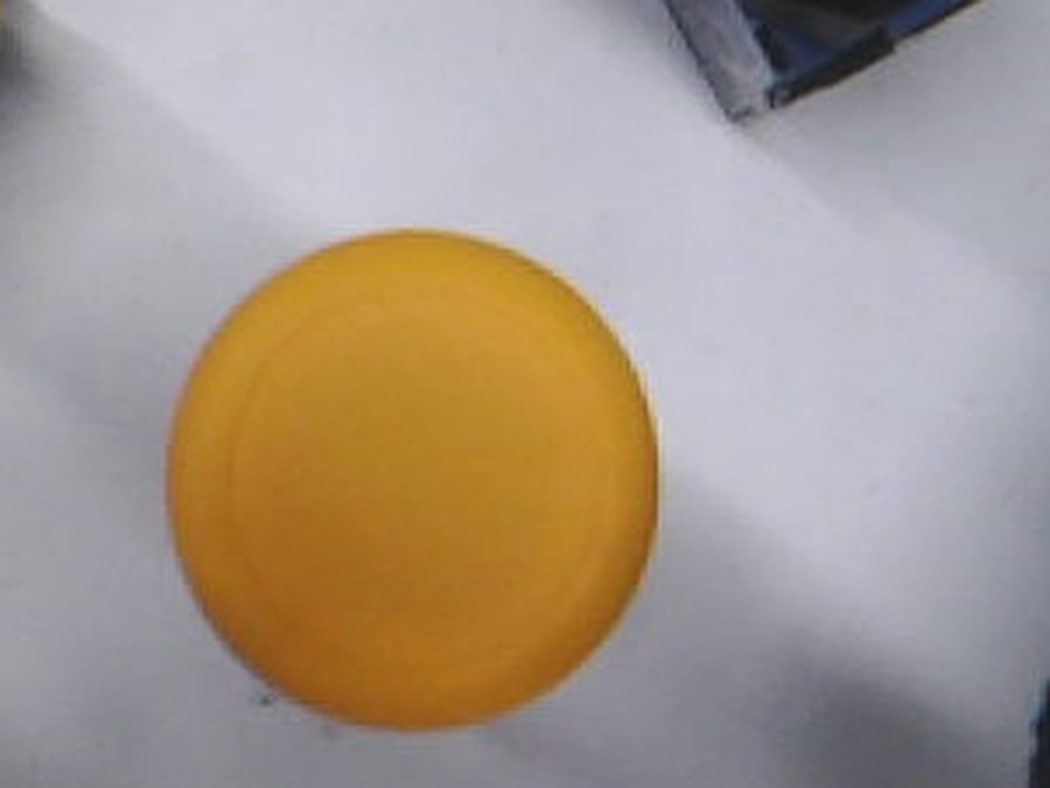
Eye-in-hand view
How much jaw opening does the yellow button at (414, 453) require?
It's about 3.7 cm across.
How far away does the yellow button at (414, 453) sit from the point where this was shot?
Looks like 13.0 cm.
